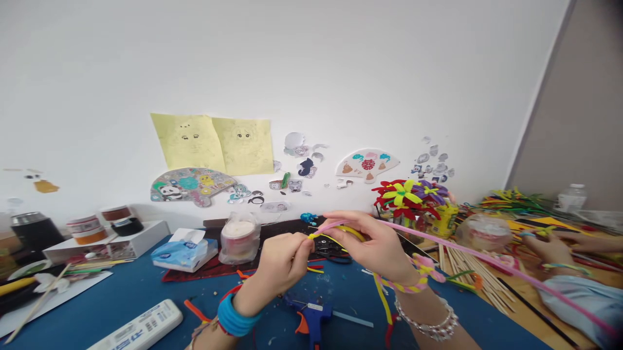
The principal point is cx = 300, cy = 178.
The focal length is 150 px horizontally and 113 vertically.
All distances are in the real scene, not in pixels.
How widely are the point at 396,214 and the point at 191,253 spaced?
667 millimetres

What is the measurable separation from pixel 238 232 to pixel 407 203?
542 millimetres

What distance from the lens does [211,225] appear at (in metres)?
0.664

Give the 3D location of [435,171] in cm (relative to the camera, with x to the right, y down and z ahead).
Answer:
(74.5, -5.2, 84.7)

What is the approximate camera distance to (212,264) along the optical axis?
1.489 feet

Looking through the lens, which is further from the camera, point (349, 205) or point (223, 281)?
point (349, 205)

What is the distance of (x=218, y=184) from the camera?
2.147ft

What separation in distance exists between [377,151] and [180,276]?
925 millimetres

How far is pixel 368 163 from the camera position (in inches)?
29.18

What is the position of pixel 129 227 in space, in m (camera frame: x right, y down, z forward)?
(-0.623, 0.236, 0.562)

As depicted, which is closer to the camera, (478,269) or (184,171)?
(478,269)

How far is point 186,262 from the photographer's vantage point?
0.418m

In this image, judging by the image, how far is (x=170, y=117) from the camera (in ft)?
1.835

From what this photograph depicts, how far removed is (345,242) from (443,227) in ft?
2.312

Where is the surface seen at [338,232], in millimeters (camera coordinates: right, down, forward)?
(48, 89, 191)

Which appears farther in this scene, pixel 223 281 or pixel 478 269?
pixel 478 269

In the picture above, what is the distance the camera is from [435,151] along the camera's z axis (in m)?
0.813

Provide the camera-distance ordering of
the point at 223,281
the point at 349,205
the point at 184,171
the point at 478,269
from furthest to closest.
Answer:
the point at 349,205 → the point at 184,171 → the point at 478,269 → the point at 223,281

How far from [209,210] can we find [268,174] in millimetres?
342

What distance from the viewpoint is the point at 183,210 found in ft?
2.224

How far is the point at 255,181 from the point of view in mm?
683

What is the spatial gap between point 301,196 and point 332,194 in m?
0.156

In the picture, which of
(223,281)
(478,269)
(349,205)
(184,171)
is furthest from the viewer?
(349,205)
